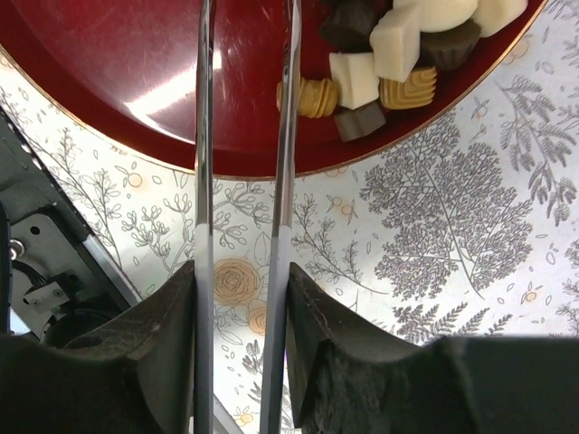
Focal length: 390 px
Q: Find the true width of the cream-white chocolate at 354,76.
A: 0.020 m
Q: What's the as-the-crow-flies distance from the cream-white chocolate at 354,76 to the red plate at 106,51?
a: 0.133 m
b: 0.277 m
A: a
